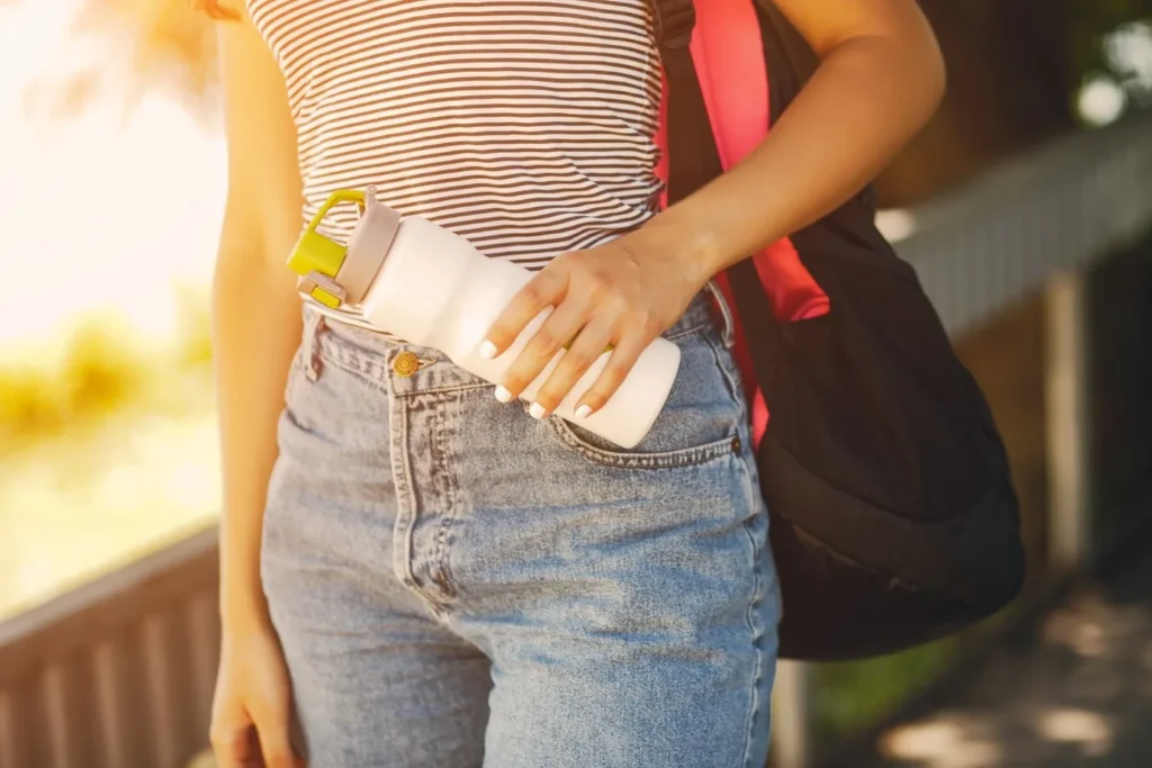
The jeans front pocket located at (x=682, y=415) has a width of 0.3 feet.
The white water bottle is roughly 0.2 feet across.
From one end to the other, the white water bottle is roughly 0.8 feet.
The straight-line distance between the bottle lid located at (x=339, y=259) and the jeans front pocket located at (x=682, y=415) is 0.8 feet.
